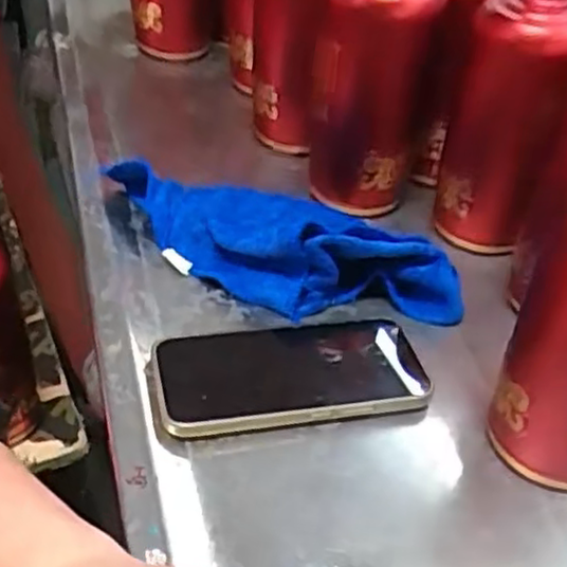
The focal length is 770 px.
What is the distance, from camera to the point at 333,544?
0.365 metres

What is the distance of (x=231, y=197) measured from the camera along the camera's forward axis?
0.569 metres

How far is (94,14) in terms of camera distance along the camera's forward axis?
903mm

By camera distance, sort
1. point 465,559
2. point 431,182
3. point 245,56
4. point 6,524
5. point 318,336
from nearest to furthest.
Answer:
point 6,524 → point 465,559 → point 318,336 → point 431,182 → point 245,56

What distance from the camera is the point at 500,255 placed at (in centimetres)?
56.8

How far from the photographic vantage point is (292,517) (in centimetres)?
37.9

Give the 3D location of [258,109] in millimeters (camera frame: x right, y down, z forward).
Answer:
(-21, -143, 665)

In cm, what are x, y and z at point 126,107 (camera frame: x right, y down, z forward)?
(-15.2, -16.7, 77.0)

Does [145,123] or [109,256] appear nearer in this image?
[109,256]

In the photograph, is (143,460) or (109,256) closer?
(143,460)

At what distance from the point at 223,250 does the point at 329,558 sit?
235 millimetres

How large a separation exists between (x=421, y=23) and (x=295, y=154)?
0.589 feet

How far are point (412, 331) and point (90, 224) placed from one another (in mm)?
235

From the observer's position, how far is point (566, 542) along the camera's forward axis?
0.374m

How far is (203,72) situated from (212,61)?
0.016 meters

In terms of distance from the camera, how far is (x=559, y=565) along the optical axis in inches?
14.22

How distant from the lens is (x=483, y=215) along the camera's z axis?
556 millimetres

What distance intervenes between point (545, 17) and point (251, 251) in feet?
0.756

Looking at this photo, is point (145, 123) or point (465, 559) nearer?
point (465, 559)

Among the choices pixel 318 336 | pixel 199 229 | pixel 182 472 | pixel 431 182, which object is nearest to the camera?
pixel 182 472

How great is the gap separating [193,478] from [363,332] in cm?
14.6

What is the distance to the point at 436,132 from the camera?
60.4 centimetres

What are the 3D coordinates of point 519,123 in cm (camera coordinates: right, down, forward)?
(15.3, -10.2, 51.3)
